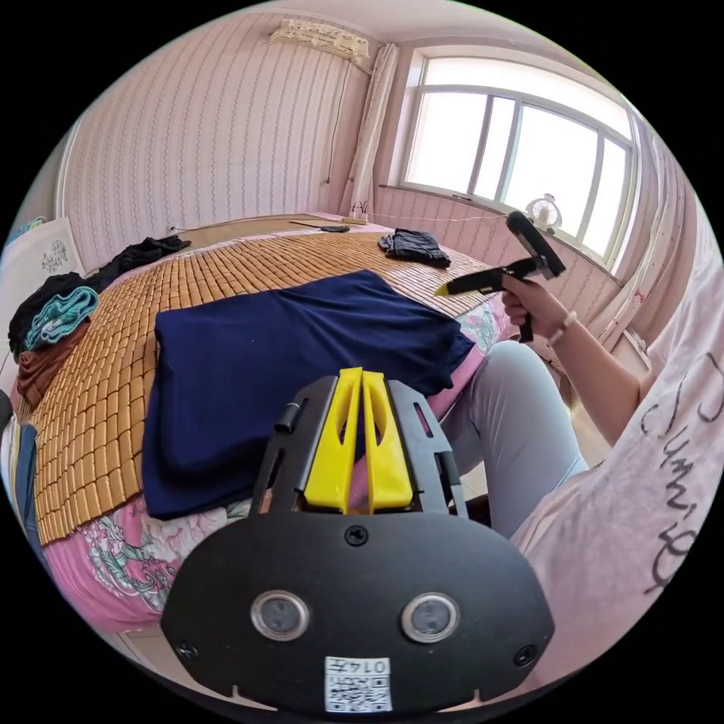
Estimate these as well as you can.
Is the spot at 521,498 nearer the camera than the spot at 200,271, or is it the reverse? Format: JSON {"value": "spot at 521,498"}
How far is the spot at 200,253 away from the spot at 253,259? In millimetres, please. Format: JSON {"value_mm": 380}
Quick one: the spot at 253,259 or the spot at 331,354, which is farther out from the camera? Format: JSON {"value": "spot at 253,259"}
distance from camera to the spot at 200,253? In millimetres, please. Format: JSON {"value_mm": 714}
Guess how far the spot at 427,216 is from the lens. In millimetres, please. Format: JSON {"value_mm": 1863}
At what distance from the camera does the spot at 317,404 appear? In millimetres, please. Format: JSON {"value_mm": 93}
